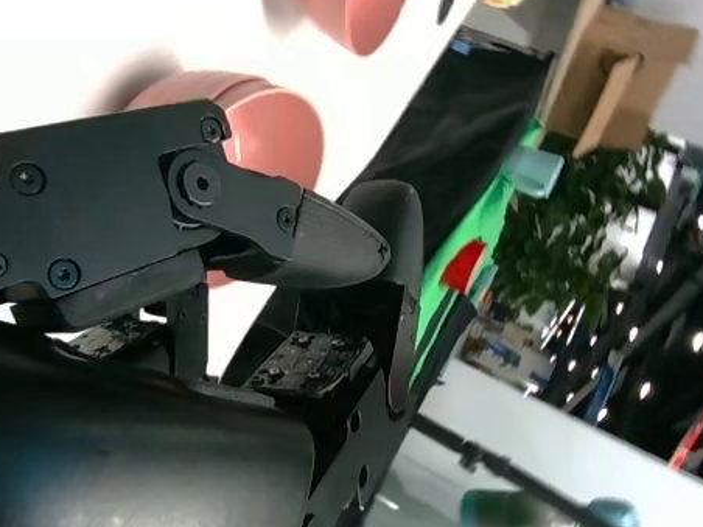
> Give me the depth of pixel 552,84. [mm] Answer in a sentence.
Along the camera's viewing axis, pixel 552,84 is 1989 mm out.
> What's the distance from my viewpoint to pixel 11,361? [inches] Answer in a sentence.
Pixel 11,361 lies at roughly 2.4 in from the camera.
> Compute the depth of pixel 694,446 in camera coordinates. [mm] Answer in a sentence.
Along the camera's viewing axis, pixel 694,446 is 4249 mm out.
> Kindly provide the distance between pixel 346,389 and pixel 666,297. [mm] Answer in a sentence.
A straight line from pixel 346,389 to pixel 666,297 would be 4977 mm long.
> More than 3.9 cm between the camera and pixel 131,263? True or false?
True.
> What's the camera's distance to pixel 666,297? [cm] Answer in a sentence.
The camera sees pixel 666,297 at a depth of 452.9 cm.
